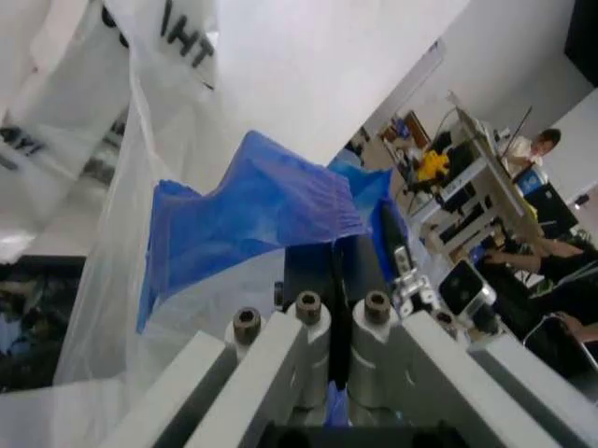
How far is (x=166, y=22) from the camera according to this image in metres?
0.34

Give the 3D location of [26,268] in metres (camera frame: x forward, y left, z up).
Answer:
(0.482, 0.443, -0.052)

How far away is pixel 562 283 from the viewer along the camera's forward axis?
159.2 centimetres

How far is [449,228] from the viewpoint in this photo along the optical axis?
2662 millimetres

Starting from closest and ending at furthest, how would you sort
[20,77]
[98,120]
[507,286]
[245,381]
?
1. [245,381]
2. [20,77]
3. [98,120]
4. [507,286]

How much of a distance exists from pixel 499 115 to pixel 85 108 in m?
5.85

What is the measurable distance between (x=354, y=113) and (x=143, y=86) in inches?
17.42

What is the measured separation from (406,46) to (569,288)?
1.60 metres

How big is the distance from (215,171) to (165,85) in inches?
6.85

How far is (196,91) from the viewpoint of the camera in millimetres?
402

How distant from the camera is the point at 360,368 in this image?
0.09 metres

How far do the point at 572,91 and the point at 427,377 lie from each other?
600.5 cm

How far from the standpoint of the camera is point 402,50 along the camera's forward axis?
0.60 meters

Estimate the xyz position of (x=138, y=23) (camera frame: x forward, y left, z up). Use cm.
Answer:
(29.5, 15.9, 15.0)

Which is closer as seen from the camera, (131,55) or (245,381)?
(245,381)

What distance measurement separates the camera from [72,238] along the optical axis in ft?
1.63

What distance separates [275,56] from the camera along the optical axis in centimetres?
45.2

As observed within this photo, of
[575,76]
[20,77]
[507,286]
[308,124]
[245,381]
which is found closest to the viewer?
[245,381]

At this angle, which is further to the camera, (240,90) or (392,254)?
(240,90)

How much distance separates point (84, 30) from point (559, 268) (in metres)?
2.22

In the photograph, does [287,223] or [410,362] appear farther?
[287,223]

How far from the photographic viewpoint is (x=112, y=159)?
1.396 ft

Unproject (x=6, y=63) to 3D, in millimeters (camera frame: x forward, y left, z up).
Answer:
(264, 260, 108)
